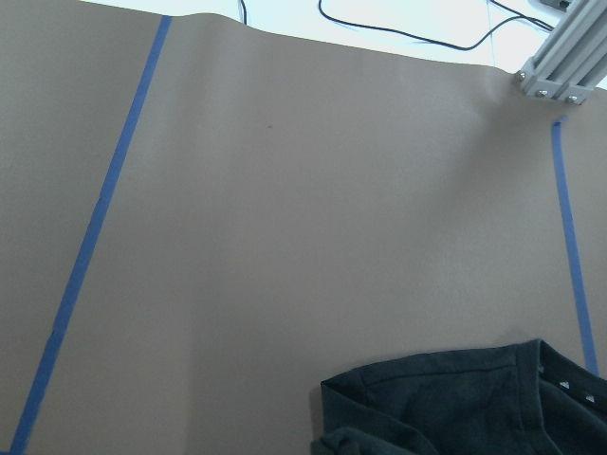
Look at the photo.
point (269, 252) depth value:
35 cm
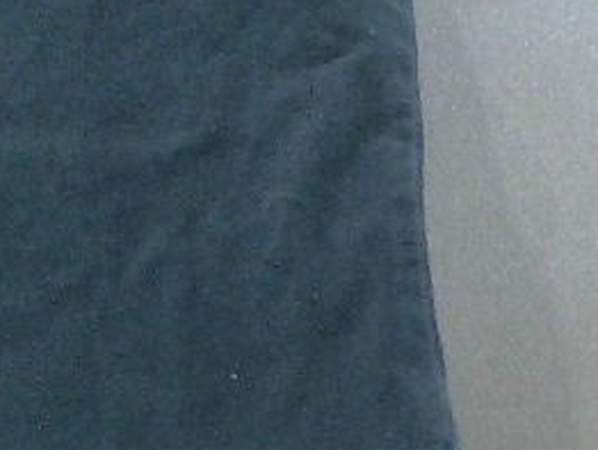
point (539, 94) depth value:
23 cm
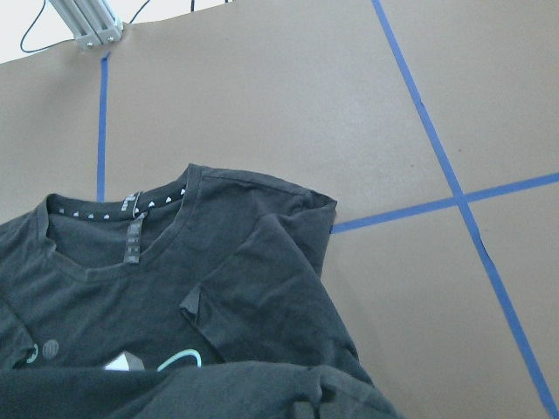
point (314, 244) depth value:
42 cm
